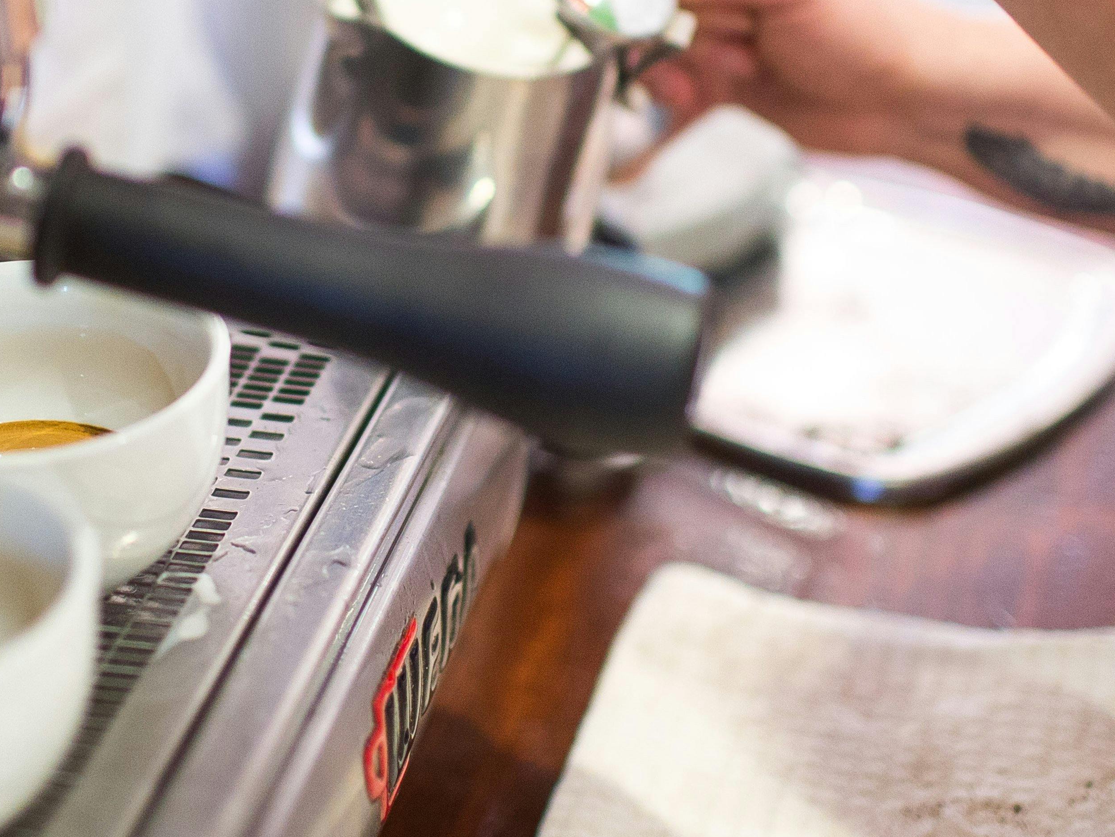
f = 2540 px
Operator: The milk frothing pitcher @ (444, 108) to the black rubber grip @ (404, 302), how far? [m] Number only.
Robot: 0.231
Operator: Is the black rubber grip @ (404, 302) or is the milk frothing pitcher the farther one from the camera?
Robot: milk frothing pitcher
